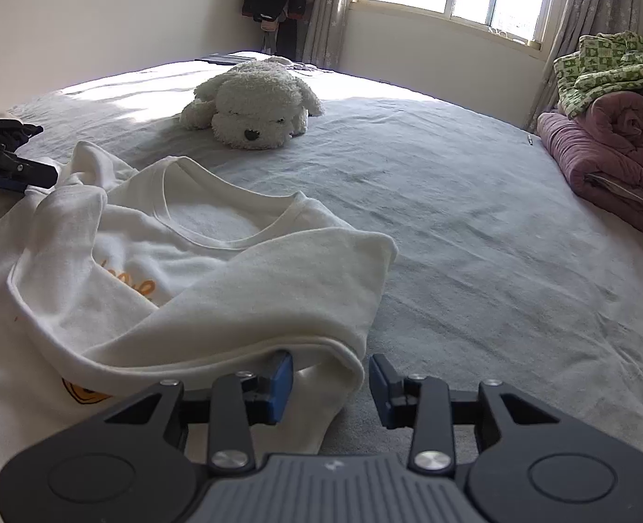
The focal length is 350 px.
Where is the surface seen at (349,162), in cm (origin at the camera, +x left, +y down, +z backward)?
(-3.9, -13.7, -46.4)

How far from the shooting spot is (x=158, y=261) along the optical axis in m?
0.237

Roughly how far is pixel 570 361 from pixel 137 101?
2.979ft

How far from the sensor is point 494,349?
0.224 meters

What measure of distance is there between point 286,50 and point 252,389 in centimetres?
278.9

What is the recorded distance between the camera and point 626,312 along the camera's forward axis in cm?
28.2

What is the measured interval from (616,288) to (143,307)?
49.7 centimetres

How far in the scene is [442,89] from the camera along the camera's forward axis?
2091mm

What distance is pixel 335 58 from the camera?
2.267m

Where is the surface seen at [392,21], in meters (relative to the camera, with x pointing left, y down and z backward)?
(-0.496, -1.732, -2.009)

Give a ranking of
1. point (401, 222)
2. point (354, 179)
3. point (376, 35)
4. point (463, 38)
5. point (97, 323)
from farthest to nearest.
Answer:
point (376, 35)
point (463, 38)
point (354, 179)
point (401, 222)
point (97, 323)

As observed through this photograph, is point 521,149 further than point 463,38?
No

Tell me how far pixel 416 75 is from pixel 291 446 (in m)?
2.528

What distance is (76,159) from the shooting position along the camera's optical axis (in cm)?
29.8

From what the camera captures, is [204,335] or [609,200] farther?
[609,200]

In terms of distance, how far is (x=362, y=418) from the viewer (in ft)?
0.540

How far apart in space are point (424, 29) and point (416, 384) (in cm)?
258.7

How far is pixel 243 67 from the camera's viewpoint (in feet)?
1.808

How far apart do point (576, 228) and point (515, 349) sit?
35.7 centimetres

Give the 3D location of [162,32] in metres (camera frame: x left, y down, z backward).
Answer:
(0.986, -1.422, -1.623)

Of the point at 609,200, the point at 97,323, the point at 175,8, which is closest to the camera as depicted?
the point at 97,323

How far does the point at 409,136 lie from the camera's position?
0.645m
